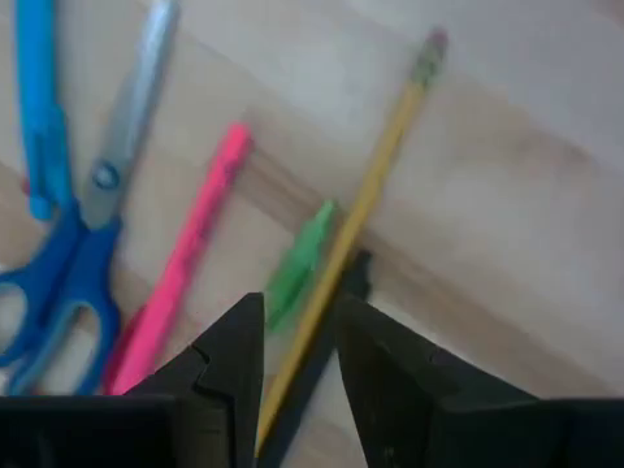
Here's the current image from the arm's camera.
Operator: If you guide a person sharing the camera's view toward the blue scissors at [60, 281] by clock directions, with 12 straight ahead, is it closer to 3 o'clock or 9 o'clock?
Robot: 9 o'clock
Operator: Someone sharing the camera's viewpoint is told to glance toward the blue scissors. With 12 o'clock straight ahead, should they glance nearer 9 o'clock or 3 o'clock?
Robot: 9 o'clock
